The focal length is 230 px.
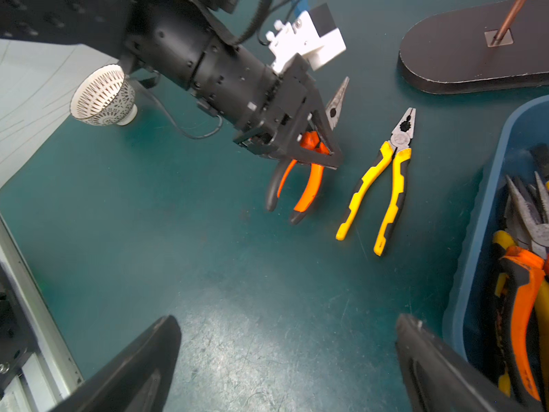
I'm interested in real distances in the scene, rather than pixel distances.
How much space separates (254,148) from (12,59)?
593 mm

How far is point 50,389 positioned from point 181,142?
34.6 cm

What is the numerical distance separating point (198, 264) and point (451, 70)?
0.397 m

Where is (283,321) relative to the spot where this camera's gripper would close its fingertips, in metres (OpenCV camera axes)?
(0.003, 0.065, 0.154)

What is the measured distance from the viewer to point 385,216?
250 mm

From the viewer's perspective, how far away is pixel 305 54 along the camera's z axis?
19.5cm

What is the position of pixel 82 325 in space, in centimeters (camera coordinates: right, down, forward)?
(-25.5, 14.9, 31.8)

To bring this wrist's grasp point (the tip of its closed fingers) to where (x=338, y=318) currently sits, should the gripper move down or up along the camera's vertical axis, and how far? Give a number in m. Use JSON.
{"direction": "down", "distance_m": 0.058}

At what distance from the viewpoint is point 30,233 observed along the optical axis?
0.417 meters

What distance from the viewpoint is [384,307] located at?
22.8 centimetres

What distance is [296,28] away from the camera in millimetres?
192

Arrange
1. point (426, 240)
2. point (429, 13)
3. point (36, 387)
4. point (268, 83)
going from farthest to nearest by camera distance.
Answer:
point (429, 13), point (36, 387), point (426, 240), point (268, 83)

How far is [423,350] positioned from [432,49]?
373mm

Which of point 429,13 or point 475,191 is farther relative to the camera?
point 429,13

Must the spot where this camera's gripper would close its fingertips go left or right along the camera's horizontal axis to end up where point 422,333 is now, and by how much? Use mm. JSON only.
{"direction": "right", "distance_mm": 44}

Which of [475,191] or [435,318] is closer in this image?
[435,318]

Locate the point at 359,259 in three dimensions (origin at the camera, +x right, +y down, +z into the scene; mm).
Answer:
(94, 54, 251)

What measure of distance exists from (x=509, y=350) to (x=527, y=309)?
0.030 meters

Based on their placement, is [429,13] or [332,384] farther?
[429,13]

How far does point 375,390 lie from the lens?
0.680 ft

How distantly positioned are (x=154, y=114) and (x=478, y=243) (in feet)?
1.672

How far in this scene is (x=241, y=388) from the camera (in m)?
0.237

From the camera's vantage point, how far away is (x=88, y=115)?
43.4 cm

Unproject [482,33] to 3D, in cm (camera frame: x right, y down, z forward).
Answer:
(27.5, -21.2, 29.2)

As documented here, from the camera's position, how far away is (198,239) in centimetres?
31.6

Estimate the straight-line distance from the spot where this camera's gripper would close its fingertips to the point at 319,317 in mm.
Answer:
162

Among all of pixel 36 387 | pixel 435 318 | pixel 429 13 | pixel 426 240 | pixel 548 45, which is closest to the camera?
pixel 435 318
